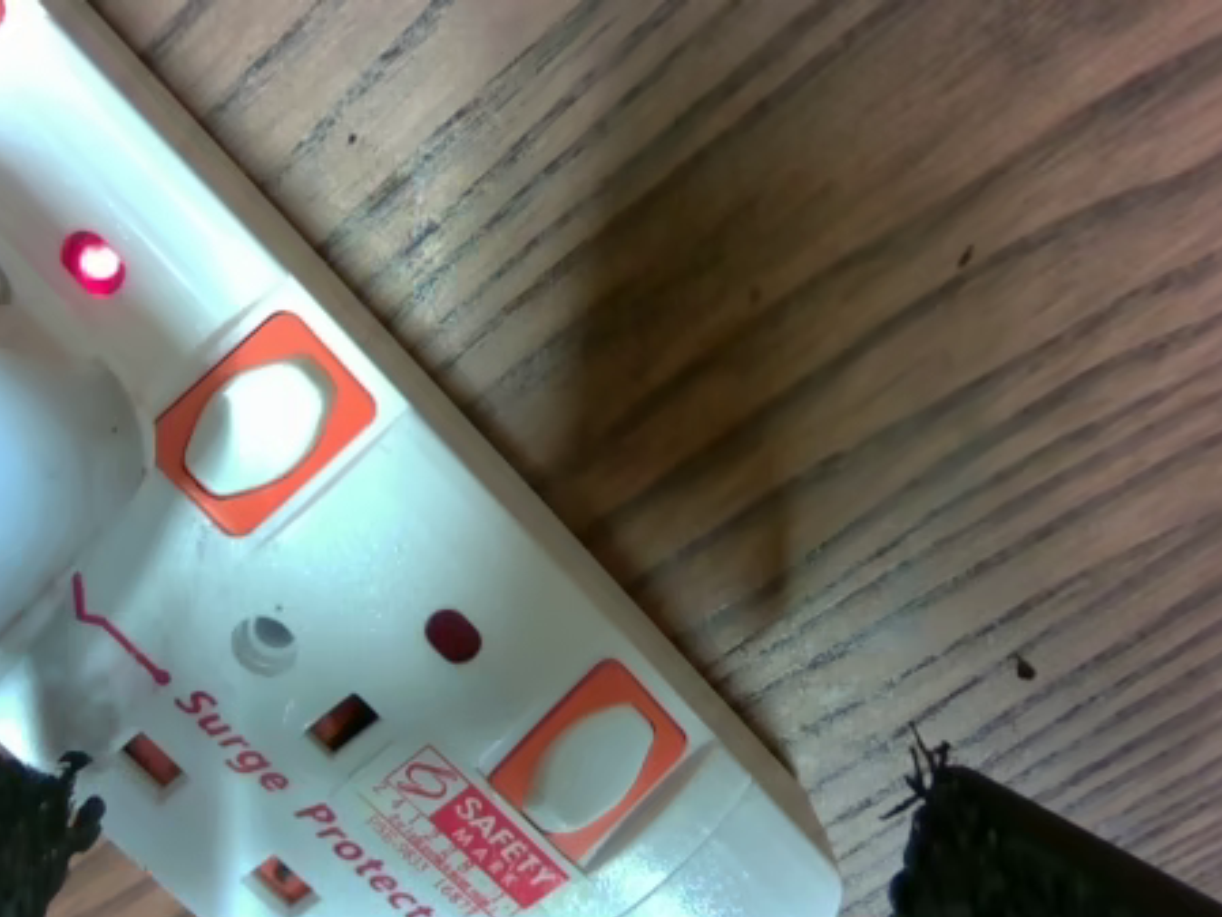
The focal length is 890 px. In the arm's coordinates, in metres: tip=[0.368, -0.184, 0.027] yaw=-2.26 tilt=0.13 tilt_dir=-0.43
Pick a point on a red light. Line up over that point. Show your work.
Red light: pixel (93, 259)
Where the gripper would land: (494, 763)
Error right in the picture ≈ -0.041 m
Error up in the picture ≈ 0.057 m
Picture right, in the arm's axes = (cos(yaw), sin(yaw)) = (cos(-2.26), sin(-2.26)) = (-0.636, -0.772)
Picture up, in the arm's axes = (-sin(yaw), cos(yaw)) = (0.772, -0.636)
Move = error right × picture right + error up × picture up = -0.041 × (-0.636, -0.772) + 0.057 × (0.772, -0.636) = (0.070, -0.005) m
New position = tip + move = (0.368, -0.184) + (0.070, -0.005) = (0.438, -0.189) m
Distance to move = √(0.070² + (-0.005)²) = 0.070 m
Lined up before the move (within 0.02 m)? 0.070 ≥ 0.02, so no
